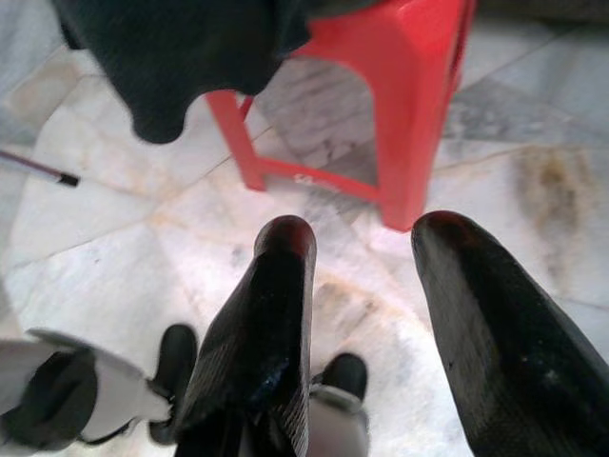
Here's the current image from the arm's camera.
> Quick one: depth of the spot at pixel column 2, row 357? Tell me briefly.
About 0.319 m from the camera.
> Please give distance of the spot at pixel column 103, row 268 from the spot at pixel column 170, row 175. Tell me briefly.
Just about 0.222 m.
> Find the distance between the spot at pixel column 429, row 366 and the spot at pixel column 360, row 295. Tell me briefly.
Roughly 0.154 m in a straight line.
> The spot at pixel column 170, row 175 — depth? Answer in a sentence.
The depth is 0.765 m.
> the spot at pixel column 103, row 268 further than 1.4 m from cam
nope
